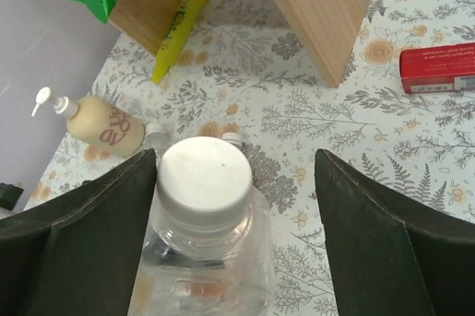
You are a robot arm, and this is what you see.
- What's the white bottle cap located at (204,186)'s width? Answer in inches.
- 1.5 in.
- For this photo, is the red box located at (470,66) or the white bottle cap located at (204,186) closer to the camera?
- The white bottle cap.
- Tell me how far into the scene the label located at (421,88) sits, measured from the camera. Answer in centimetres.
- 44.1 cm.
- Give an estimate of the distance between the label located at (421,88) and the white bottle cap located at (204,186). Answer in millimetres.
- 384 mm.
